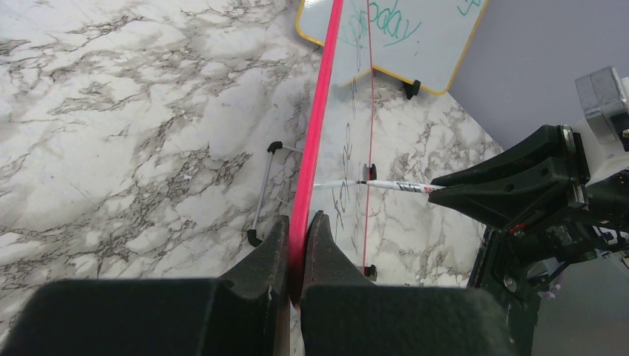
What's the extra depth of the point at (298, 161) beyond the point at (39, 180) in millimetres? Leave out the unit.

157

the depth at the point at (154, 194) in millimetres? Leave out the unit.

345

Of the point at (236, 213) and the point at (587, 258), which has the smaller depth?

point at (236, 213)

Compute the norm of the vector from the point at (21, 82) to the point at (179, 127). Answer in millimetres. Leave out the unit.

157

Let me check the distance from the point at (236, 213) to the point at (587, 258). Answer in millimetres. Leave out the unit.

534

